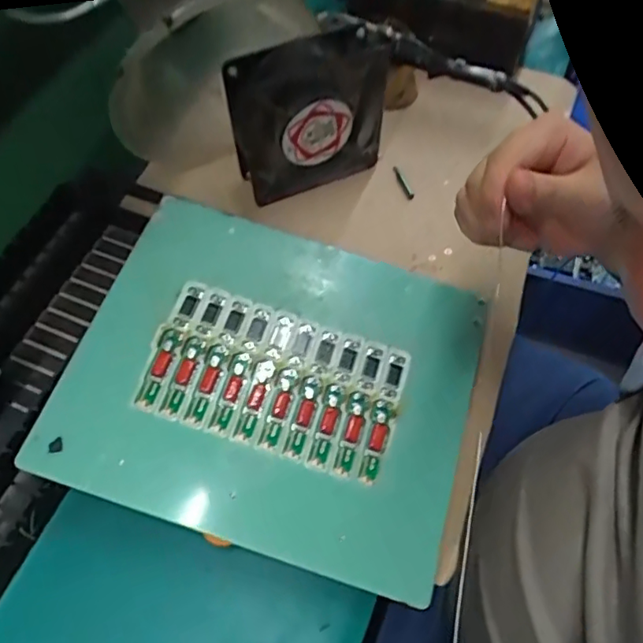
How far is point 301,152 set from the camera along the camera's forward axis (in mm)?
454

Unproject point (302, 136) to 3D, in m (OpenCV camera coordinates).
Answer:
(-0.014, -0.144, 0.440)

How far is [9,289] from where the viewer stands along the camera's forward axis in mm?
445

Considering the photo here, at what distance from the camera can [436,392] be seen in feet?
1.266

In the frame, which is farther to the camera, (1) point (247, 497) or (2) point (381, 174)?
(2) point (381, 174)

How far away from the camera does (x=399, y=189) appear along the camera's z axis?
49.8 centimetres

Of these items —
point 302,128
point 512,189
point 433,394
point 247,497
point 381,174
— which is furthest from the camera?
point 381,174

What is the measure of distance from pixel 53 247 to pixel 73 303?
0.172 ft

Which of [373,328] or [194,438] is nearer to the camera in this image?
[194,438]

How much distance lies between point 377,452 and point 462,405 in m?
0.071

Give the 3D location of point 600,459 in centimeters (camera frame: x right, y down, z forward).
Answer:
(17.5, 8.7, 35.5)

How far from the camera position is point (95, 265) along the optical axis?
1.518ft

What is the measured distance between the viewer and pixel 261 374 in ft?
1.237

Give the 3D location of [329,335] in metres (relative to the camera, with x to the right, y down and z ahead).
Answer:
(0.006, 0.010, 0.395)

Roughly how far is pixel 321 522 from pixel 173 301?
6.94 inches

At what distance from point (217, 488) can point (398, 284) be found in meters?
0.190

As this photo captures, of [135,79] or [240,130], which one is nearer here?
[135,79]

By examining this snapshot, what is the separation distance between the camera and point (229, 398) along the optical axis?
368mm

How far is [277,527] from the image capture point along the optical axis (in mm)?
338

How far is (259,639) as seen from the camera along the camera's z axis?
0.333m

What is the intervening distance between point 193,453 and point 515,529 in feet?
0.737

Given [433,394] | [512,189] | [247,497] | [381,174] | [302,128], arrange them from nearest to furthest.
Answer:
[512,189]
[247,497]
[433,394]
[302,128]
[381,174]

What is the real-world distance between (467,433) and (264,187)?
0.841 feet
